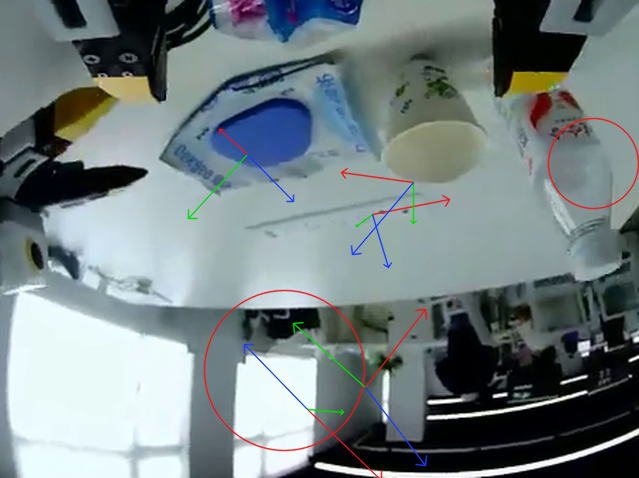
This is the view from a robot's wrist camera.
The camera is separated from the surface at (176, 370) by 2.35m.
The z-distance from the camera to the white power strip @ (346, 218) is 0.44m.
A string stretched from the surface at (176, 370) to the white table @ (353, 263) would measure 2.51m.
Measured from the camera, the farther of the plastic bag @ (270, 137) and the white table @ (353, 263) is the white table.
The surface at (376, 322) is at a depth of 4.62m.
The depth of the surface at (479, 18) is 0.15m.
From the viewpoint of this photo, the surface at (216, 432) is 2.48m away.
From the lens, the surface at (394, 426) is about 4.83m away.
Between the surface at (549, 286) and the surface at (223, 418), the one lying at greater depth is the surface at (223, 418).
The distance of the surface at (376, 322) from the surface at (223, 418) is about 2.83m.
